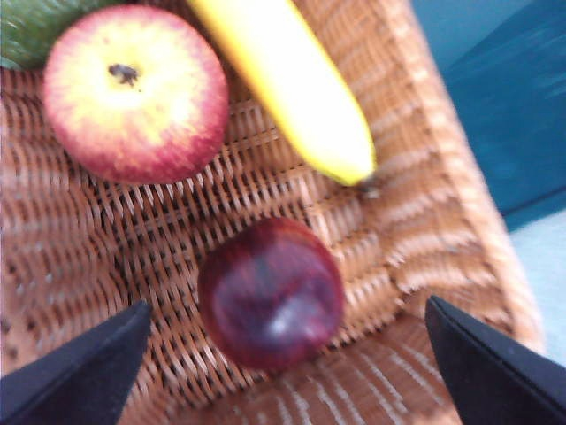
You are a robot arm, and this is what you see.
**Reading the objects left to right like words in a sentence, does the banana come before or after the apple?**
after

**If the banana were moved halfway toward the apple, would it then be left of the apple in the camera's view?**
no

